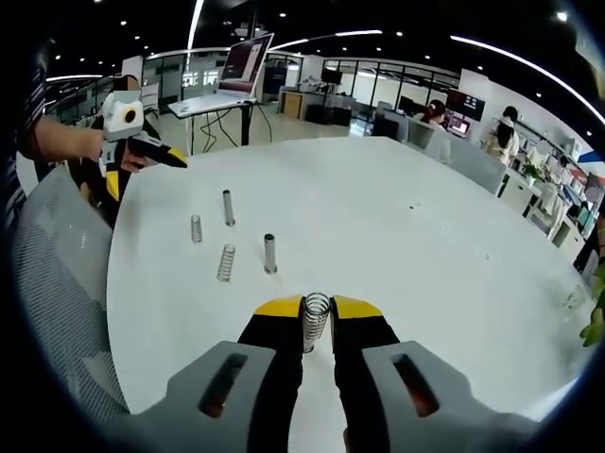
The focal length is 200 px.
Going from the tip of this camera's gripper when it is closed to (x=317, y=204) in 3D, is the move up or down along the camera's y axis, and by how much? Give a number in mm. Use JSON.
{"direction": "up", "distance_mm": 89}

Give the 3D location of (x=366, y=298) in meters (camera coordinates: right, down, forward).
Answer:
(0.072, 0.106, 0.237)

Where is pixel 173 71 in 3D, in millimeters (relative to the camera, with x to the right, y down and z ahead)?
(-3549, -3782, 3185)

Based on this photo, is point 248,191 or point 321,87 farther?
point 321,87

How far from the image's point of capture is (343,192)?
0.482m

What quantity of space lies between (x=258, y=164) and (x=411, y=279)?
48.7 cm

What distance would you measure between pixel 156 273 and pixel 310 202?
320 millimetres

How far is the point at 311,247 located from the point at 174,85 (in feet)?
19.290

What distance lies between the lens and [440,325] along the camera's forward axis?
0.662 ft

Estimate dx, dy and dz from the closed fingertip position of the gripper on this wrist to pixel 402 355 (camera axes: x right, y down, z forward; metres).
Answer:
(0.029, -0.011, -0.071)

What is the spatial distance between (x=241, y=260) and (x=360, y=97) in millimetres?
6056

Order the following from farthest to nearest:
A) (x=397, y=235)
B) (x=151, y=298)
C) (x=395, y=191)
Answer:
(x=395, y=191) → (x=397, y=235) → (x=151, y=298)

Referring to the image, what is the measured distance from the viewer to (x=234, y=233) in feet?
0.997

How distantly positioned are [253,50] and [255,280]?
0.766 metres

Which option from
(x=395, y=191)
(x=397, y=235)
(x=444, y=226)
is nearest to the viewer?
(x=397, y=235)

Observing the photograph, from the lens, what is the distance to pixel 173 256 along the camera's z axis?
0.783 feet

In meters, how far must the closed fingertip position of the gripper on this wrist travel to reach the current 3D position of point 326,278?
0.136

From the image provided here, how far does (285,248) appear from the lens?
0.295 metres

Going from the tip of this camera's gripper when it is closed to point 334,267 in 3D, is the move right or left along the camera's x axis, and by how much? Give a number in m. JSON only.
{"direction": "right", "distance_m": 0.029}

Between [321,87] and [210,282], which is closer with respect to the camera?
[210,282]

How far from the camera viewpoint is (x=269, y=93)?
4.930 metres

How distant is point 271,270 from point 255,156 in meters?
0.461

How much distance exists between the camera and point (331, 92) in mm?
4550

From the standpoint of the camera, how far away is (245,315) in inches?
7.64

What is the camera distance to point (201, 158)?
561 millimetres

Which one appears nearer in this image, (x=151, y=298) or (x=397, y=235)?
(x=151, y=298)

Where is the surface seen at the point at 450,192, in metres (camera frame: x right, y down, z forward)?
(0.557, -0.096, 0.656)
